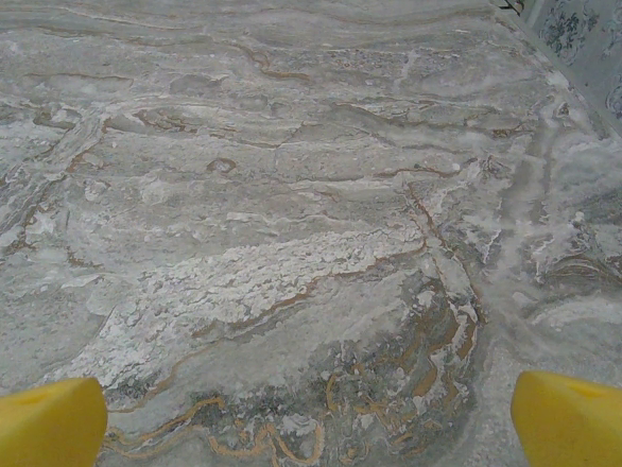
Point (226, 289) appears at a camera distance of 17.0 centimetres.
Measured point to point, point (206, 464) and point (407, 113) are 21.1 centimetres apart.
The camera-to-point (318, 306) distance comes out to 16.7 centimetres.
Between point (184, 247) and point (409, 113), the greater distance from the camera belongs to point (409, 113).
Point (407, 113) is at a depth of 25.1 centimetres.
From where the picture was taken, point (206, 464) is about 13.0 centimetres away.
